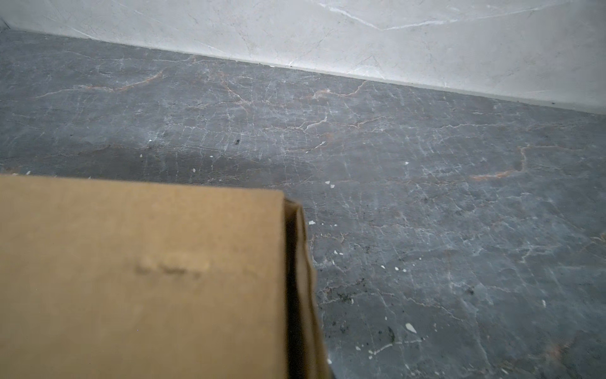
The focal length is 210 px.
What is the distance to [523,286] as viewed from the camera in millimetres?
207

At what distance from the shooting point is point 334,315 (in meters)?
0.189

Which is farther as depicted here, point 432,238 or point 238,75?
point 238,75

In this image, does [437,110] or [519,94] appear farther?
[519,94]

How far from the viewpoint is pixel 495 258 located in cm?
21.9

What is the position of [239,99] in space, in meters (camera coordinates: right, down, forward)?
(-0.078, -0.129, 0.324)

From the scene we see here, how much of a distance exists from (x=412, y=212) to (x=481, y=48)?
29.5cm

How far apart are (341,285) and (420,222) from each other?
0.115m

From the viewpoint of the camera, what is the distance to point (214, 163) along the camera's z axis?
265 millimetres

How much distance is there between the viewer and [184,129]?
291 mm

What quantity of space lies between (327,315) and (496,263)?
18.3 centimetres

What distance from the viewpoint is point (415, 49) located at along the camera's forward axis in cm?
34.6

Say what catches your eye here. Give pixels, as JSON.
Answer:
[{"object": "box", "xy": [147, 279]}]

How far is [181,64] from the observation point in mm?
362

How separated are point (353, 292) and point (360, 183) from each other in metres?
0.116

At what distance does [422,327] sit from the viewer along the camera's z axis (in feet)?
0.611

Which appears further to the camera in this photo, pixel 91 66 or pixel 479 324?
pixel 91 66

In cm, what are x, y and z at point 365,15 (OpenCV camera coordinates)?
(11.4, -24.9, 32.4)
